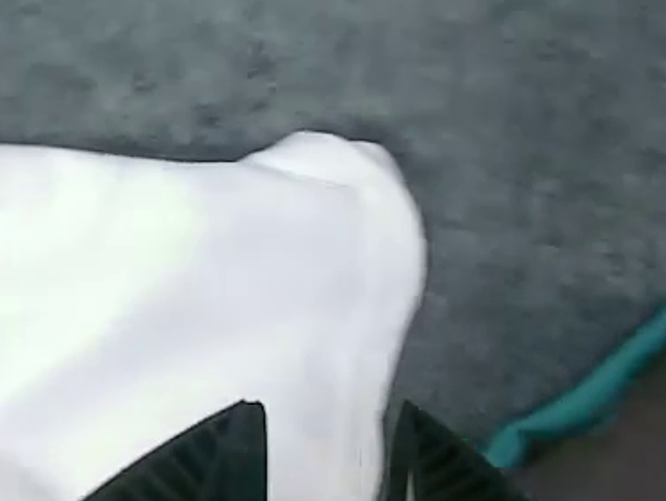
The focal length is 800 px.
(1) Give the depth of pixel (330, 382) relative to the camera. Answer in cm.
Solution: 28 cm
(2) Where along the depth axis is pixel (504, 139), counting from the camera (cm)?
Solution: 28 cm
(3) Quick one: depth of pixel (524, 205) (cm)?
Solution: 28 cm
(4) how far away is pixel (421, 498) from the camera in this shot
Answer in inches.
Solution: 4 in
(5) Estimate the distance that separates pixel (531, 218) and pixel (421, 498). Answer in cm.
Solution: 19 cm
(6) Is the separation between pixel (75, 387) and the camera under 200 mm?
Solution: Nope
